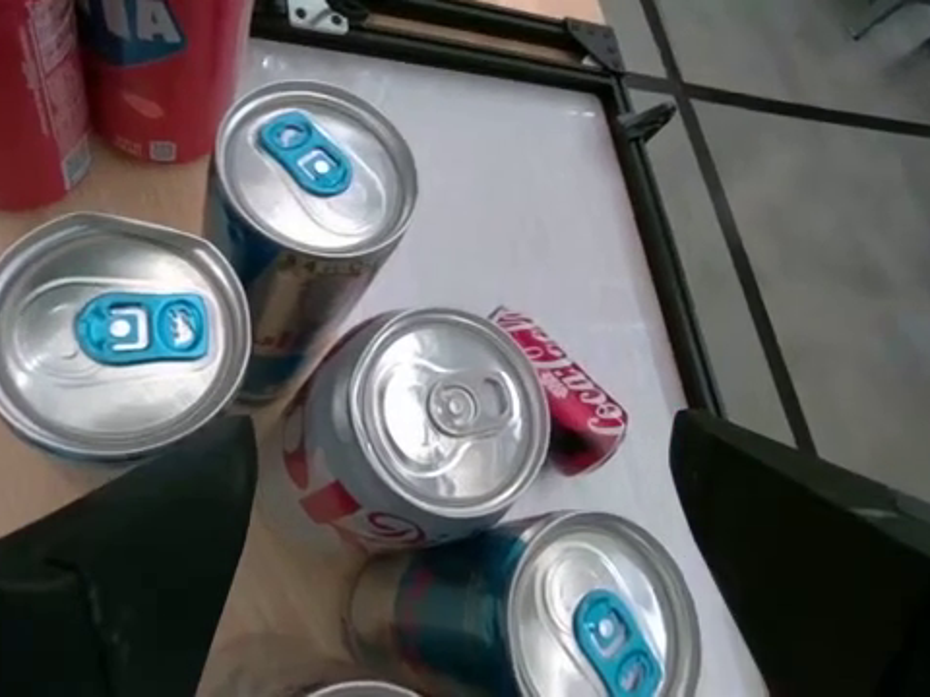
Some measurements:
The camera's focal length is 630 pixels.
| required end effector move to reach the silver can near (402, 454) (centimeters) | left by 1.1, down by 2.1, forward by 3.5 |
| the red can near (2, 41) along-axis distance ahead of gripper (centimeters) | 10.3 |
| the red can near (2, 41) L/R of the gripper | left |
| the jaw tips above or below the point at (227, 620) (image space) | above |
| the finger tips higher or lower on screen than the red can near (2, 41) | lower |
